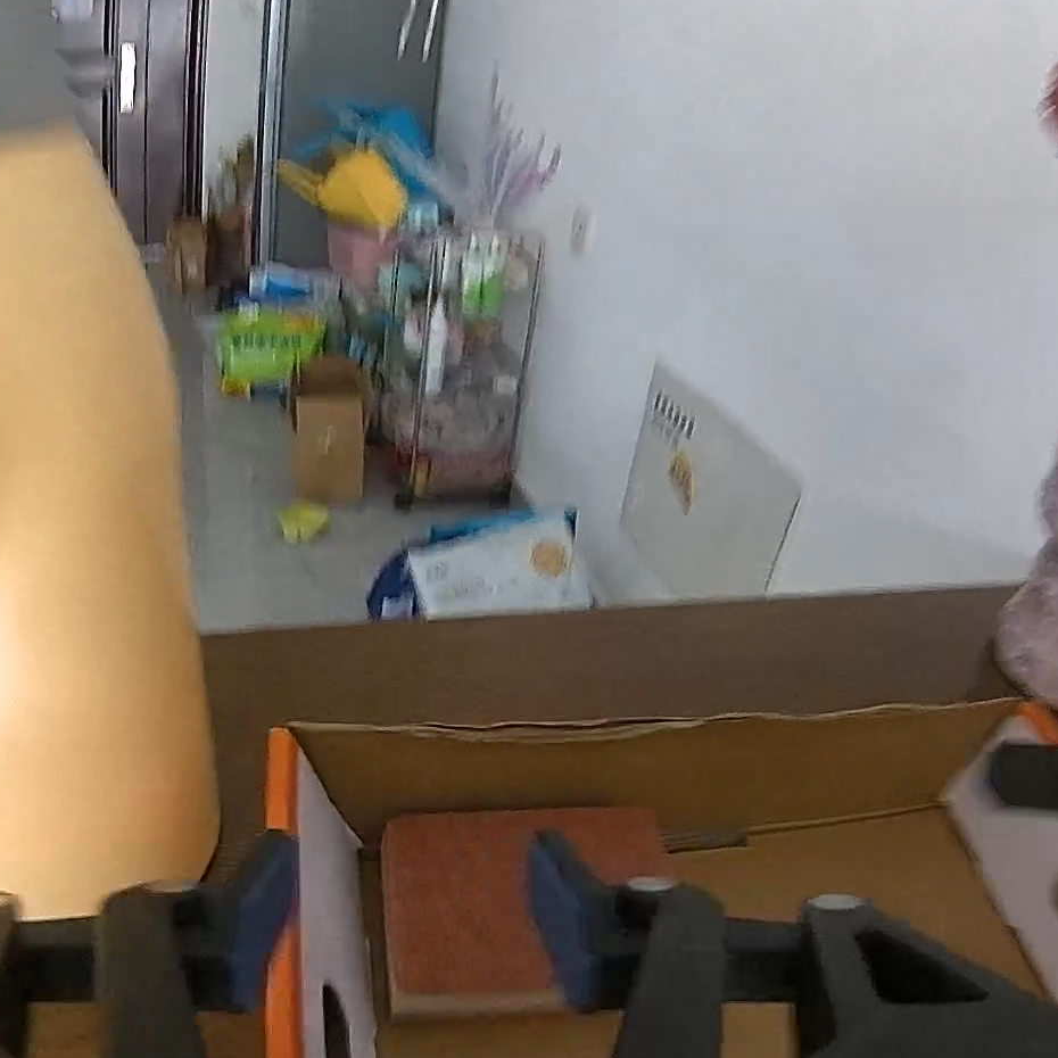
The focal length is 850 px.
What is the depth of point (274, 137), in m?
2.342
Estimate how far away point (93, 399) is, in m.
0.182
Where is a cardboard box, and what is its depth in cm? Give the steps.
Location: (327, 389)
Edge pixels: (294, 430), (364, 430)
Apparent span = 364 − 294 = 70 px
Actual span ≈ 16.3 cm
Depth = focal length × actual span / apparent span = 850 × 16.3 / 70 = 197.9 cm
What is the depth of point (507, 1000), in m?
0.243
